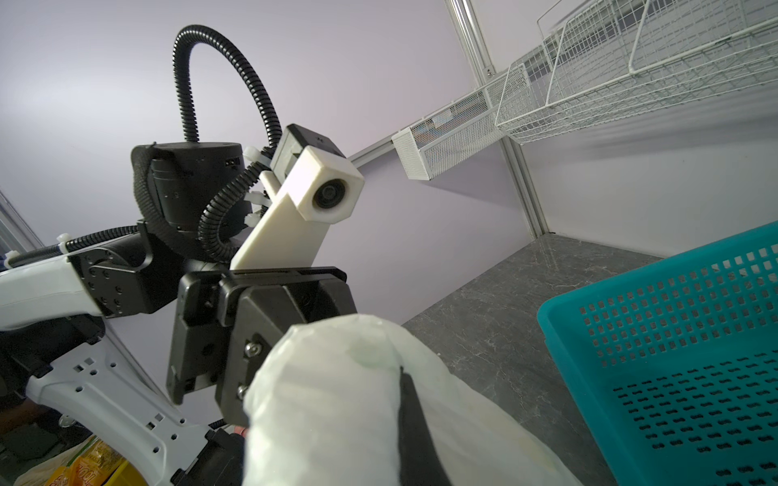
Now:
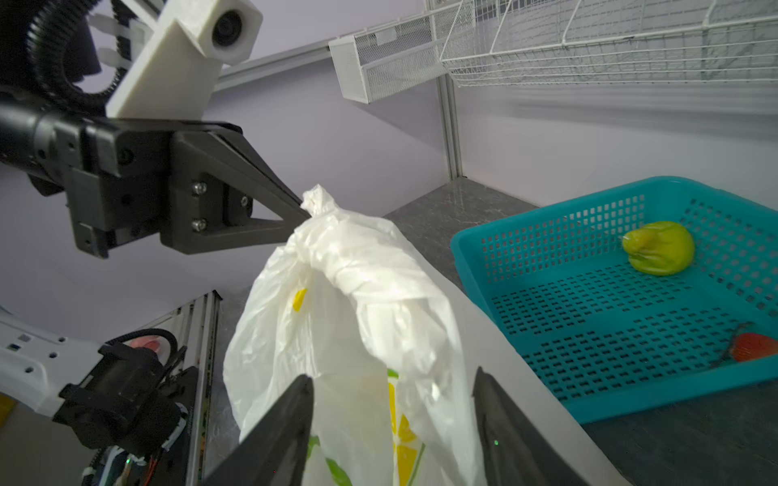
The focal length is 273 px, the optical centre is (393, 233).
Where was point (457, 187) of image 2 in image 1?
[544, 245]
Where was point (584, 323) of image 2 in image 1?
out of view
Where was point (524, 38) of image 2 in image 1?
[589, 80]
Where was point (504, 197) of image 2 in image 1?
[607, 251]
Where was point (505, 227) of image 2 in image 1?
[610, 291]
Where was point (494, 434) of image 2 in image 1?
on the gripper
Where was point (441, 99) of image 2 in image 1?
[509, 159]
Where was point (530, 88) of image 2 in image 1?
[610, 126]
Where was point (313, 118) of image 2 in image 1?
[383, 201]
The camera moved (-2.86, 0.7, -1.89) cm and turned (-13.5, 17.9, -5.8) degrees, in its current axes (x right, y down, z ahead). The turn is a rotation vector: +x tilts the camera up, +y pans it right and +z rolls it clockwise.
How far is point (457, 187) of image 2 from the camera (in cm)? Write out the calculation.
In image 1: (544, 245)
Lens distortion: small
With the camera's turn undone = (544, 245) rotated by (13.5, -17.9, 5.8) degrees = (449, 192)
Shift in x = 449 − 457 = -8 px, too small to triangulate
Depth by eye ≈ 77.0 cm
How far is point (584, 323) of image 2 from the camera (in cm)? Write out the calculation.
In image 1: out of view, so can't triangulate
Depth by eye ≈ 37.2 cm
